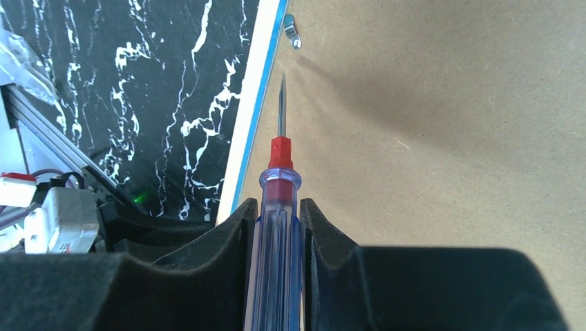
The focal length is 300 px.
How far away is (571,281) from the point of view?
0.572 ft

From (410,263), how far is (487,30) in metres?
0.162

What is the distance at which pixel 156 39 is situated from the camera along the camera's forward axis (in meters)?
0.280

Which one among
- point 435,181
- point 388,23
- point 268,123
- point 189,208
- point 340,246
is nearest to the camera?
point 340,246

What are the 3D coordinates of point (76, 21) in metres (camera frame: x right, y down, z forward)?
(-0.244, -0.165, 0.333)

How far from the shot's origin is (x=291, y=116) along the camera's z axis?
22.7cm

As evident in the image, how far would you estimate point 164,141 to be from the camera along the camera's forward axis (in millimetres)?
339

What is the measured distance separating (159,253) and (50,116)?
372 mm

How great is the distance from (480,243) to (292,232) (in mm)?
139

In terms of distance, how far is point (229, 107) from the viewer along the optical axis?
268 mm

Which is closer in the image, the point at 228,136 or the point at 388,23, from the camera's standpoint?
the point at 388,23

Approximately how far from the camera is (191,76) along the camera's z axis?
0.906 ft

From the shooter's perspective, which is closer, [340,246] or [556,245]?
[340,246]

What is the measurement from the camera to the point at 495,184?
0.570 ft

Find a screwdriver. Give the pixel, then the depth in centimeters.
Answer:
(278,183), 14.1 centimeters

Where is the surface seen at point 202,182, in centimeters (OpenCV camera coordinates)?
(-10.2, 1.5, 33.4)

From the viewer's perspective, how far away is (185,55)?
27.0cm

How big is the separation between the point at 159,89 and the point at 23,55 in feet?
0.845
